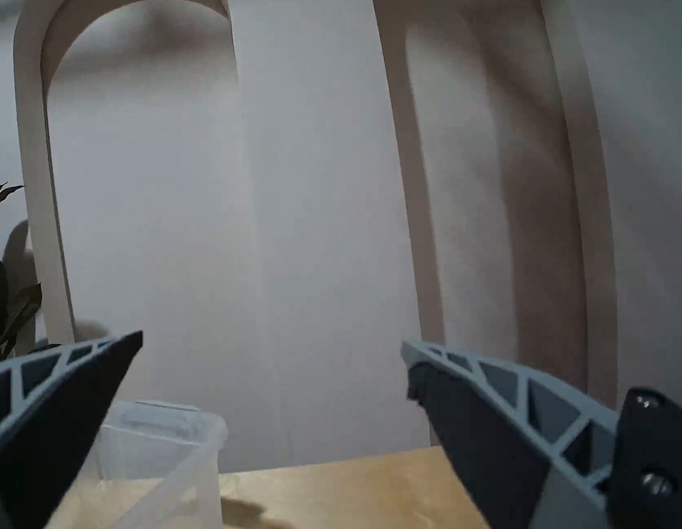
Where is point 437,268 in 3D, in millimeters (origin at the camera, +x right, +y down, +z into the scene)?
(391, 18, 1657)

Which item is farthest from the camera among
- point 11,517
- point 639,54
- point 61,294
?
point 639,54

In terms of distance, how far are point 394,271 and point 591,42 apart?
4.026 feet

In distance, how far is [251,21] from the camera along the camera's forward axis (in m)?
1.25

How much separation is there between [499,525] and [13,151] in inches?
64.33

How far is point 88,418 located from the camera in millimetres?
78

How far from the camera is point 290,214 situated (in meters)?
1.34

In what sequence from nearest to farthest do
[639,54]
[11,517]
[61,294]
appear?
[11,517] < [61,294] < [639,54]

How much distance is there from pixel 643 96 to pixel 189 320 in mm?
2059

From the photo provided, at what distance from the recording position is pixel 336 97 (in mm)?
1332

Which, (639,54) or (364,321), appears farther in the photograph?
(639,54)

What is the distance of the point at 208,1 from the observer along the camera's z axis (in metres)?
1.39

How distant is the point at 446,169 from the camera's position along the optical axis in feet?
5.35

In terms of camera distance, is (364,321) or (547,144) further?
(547,144)

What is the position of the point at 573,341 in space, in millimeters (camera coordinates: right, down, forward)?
(1023, 341, 1795)

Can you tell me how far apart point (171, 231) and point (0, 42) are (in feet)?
3.18

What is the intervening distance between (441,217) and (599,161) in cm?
65.8

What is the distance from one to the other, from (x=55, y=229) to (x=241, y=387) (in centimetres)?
96.2

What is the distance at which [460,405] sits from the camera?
0.09 meters

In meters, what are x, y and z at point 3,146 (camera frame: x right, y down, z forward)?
(-1.175, -0.403, 1.127)

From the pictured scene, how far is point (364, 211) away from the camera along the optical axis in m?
1.39

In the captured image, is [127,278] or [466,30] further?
[466,30]

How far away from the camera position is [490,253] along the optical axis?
1691mm
